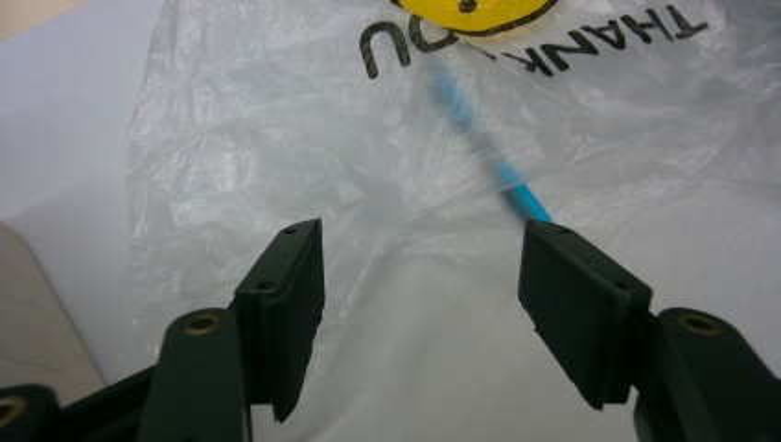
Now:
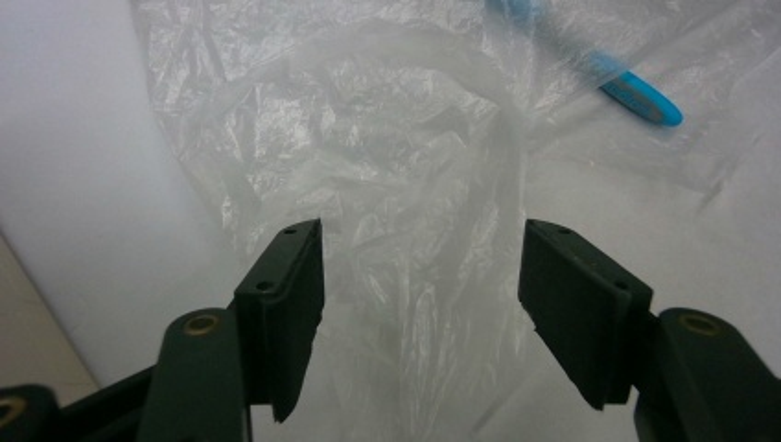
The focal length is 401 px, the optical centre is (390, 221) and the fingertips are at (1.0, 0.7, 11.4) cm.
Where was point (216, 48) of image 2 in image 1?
[193, 98]
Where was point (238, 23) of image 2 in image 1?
[216, 82]
